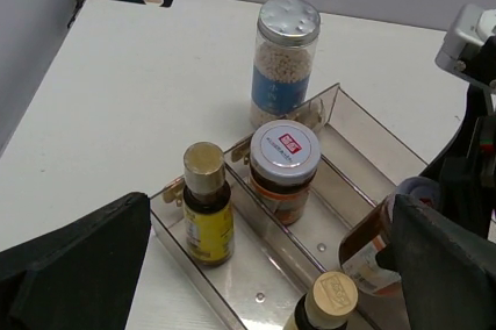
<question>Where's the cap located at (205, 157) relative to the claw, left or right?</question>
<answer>left</answer>
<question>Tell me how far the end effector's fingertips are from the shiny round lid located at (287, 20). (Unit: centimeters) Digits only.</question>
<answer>30.0</answer>
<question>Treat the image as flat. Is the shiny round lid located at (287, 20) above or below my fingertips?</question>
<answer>Above</answer>
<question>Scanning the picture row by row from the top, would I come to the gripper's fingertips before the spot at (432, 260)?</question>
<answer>Yes</answer>
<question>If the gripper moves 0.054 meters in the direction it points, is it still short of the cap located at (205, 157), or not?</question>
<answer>Yes</answer>
